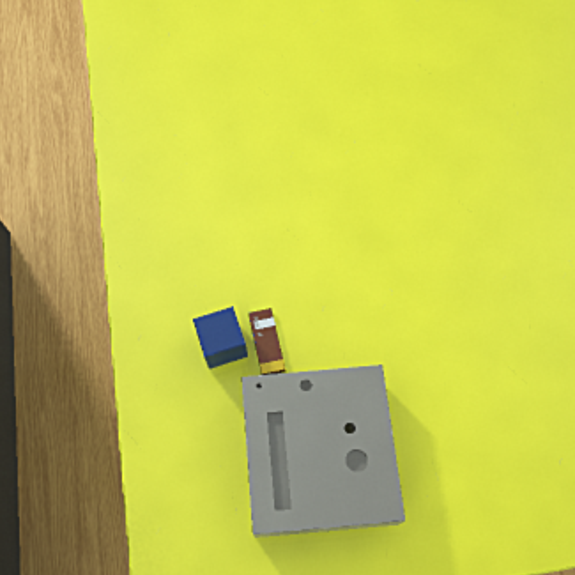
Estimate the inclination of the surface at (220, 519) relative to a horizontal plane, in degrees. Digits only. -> 0
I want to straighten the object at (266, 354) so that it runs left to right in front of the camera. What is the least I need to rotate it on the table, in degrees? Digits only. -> 77
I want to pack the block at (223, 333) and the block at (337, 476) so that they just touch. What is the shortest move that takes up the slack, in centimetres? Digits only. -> 3.2
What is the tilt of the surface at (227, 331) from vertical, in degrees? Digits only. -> 90
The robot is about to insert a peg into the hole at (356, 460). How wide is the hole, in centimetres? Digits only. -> 2.1
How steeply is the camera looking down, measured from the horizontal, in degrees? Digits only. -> 66
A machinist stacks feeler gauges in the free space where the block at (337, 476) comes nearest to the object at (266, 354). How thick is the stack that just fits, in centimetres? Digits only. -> 1.1
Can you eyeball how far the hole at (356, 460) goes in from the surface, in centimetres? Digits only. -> 0.8
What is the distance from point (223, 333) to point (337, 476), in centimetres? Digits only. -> 18.1
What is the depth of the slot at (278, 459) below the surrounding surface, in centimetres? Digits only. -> 0.8
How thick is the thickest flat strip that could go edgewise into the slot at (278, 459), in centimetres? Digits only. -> 1.5
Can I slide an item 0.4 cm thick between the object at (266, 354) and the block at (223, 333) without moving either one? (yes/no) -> Yes
